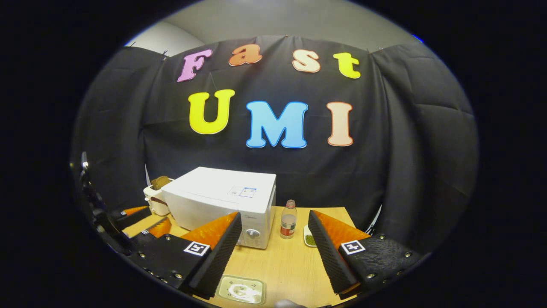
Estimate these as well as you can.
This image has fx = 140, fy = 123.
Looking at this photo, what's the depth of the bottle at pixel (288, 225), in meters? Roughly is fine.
0.44 m.
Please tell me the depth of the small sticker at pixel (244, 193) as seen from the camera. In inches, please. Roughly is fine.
17 in.
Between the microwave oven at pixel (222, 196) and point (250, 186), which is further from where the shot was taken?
Point (250, 186).
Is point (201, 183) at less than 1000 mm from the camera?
Yes.
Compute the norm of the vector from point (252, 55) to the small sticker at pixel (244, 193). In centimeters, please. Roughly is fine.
93 cm.
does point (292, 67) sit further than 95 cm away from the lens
No.
